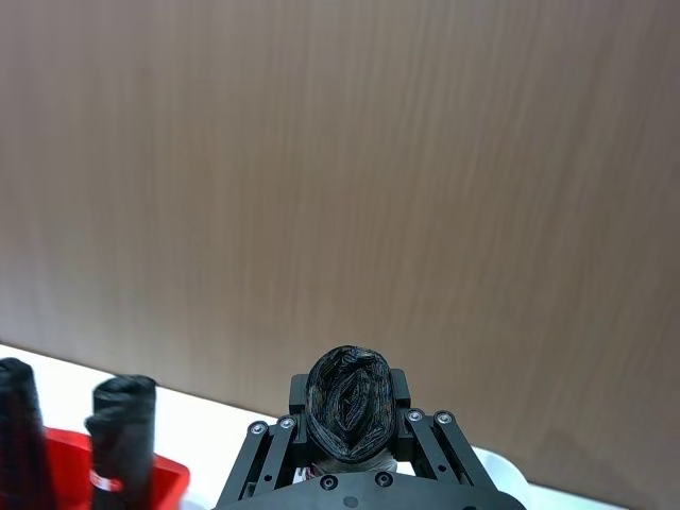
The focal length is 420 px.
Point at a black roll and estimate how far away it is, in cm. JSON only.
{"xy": [121, 424], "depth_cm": 30.9}
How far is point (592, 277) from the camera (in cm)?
39.2
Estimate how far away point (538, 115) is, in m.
0.36
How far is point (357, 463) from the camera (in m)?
0.13
